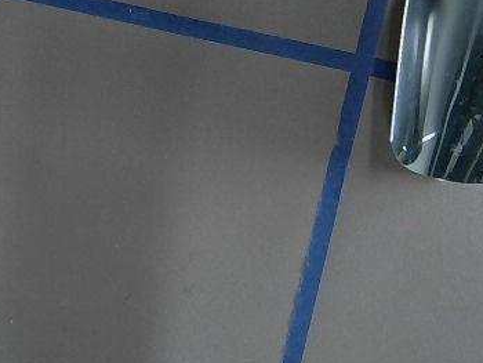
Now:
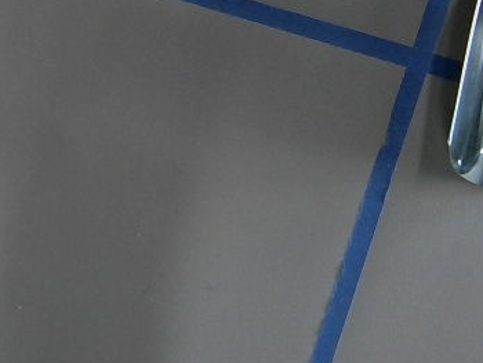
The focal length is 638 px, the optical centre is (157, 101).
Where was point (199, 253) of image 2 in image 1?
[174, 258]
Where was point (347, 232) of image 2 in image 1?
[308, 228]
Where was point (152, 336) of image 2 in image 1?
[136, 339]
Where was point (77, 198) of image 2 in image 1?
[57, 216]
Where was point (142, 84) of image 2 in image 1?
[110, 106]
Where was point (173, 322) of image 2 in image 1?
[154, 324]
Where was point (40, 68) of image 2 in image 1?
[14, 98]
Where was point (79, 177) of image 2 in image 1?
[57, 196]
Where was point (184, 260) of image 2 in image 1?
[160, 266]
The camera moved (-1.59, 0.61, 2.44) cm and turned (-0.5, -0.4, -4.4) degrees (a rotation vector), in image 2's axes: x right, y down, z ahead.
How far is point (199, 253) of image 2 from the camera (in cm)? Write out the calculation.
Same point in image 1: (174, 258)
Lens distortion: small
With the camera's turn undone = (174, 258) rotated by (0.5, 0.4, 4.4) degrees = (167, 253)
Disparity in x = 167 − 199 = -32 px
Pixels from centre = 167 − 157 = 10 px
Depth = (focal length × move right − pixels from centre × move ahead) / disparity = (638 × (-1.59) − 10 × 2.44) / (-32) = (-1014.42 − 24.4) / (-32) = -1038.82 / (-32) = 32.5 cm
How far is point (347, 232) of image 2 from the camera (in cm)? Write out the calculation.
Same point in image 1: (308, 228)
Lens distortion: small
With the camera's turn undone = (308, 228) rotated by (0.5, 0.4, 4.4) degrees = (302, 234)
Disparity in x = 302 − 347 = -45 px
Pixels from centre = 302 − 157 = 145 px
Depth = (focal length × move right − pixels from centre × move ahead) / disparity = (638 × (-1.59) − 145 × 2.44) / (-45) = (-1014.42 − 353.8) / (-45) = -1368.22 / (-45) = 30.4 cm
